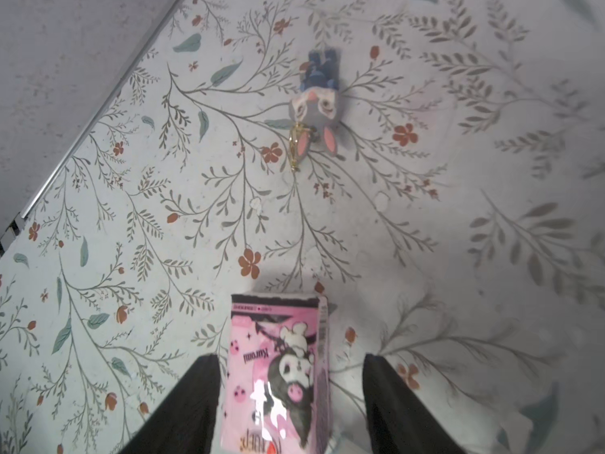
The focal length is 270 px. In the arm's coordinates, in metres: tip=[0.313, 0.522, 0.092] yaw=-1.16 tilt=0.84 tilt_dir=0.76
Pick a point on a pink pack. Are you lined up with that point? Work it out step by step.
Pink pack: pixel (279, 384)
Spot straight below the gripper: (323, 355)
Gap right in the picture ≈ -0.020 m
Gap up in the picture ≈ -0.013 m
Picture right, in the arm's axes = (cos(yaw), sin(yaw)) = (cos(-1.16), sin(-1.16)) = (0.399, -0.917)
Picture up, in the arm's axes = (-sin(yaw), cos(yaw)) = (0.917, 0.399)
Move = gap right × picture right + gap up × picture up = -0.020 × (0.399, -0.917) + (-0.013) × (0.917, 0.399) = (-0.020, 0.013) m
Goal = tip + move = (0.313, 0.522) + (-0.020, 0.013) = (0.293, 0.535) m
Distance to move = √((-0.020)² + 0.013²) = 0.024 m
Lined up (within 0.02 m)? 0.024 ≥ 0.02, so no
